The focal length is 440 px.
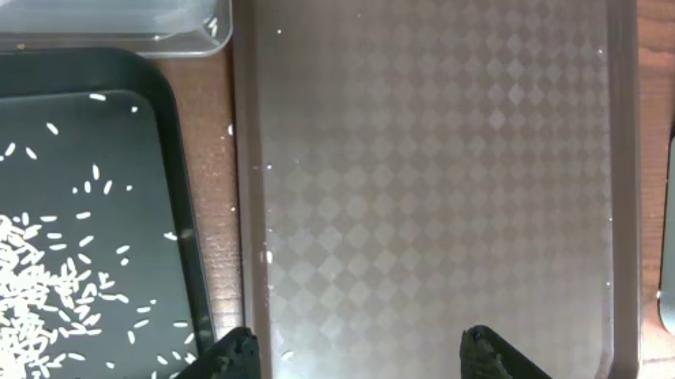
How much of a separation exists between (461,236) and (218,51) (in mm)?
188

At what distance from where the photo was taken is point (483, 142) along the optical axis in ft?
0.98

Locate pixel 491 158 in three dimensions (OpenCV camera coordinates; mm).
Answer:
(106, -21, 300)

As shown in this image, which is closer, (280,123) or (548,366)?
(280,123)

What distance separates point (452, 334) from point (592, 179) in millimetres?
164

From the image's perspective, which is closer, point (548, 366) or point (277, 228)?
point (277, 228)

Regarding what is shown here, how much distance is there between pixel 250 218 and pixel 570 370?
0.879 feet

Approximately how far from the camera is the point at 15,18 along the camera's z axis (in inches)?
7.20

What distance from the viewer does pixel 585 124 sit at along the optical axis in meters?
0.33

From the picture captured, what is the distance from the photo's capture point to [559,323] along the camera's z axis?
32.2cm

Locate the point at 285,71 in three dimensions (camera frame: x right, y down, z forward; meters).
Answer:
(-0.029, -0.067, 0.253)

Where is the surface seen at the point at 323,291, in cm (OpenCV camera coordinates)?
(-0.8, 6.0, 26.1)

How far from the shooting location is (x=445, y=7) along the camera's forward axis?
288 mm

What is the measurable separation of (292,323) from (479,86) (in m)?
0.20

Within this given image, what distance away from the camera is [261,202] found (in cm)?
24.8

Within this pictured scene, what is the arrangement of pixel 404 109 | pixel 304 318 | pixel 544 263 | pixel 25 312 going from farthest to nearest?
pixel 544 263, pixel 404 109, pixel 304 318, pixel 25 312

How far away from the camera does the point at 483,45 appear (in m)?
0.30

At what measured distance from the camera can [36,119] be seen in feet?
0.70

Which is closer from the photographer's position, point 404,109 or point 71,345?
point 71,345

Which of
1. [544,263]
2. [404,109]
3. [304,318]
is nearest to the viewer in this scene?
[304,318]

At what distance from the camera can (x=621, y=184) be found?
0.34m

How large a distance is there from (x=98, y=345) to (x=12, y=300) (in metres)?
0.04

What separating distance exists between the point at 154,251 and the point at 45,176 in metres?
0.06
